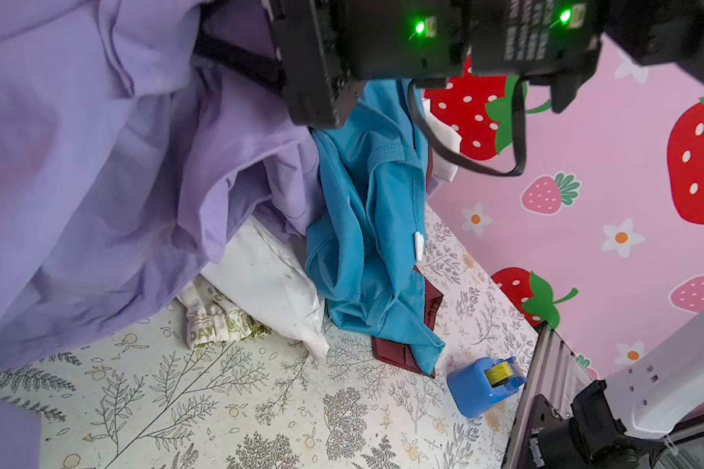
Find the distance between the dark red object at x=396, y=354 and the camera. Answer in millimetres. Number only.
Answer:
463
